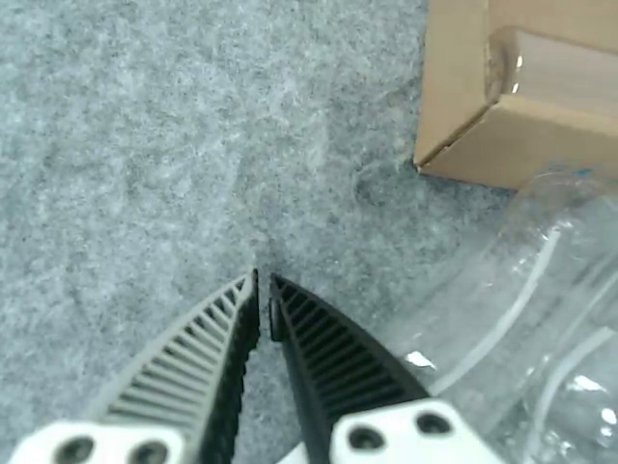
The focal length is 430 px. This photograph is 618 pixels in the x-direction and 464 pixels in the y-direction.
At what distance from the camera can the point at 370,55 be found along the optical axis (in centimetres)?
20.1

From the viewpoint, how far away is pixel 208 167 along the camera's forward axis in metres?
0.18

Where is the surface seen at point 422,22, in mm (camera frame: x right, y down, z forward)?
(54, -101, 207)

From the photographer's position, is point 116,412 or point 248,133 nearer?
point 116,412

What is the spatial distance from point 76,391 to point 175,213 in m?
0.07

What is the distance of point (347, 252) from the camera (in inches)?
7.11

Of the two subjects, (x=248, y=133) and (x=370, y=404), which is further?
(x=248, y=133)

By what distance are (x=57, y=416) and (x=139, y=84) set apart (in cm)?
13.5

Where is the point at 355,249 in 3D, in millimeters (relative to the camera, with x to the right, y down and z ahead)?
(20, 6, 181)

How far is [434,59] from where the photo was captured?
0.636ft

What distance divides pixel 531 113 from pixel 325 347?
100mm

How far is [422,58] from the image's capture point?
0.666 ft

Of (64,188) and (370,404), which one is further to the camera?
(64,188)

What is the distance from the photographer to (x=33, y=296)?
0.17m

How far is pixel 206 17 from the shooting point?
0.646 ft

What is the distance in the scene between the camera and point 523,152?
161 mm

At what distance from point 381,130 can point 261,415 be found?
5.03 inches

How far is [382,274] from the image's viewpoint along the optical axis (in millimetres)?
180

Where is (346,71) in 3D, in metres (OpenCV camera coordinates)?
(0.017, -0.075, 0.198)

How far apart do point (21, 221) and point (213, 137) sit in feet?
0.27

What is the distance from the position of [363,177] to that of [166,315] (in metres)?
0.10
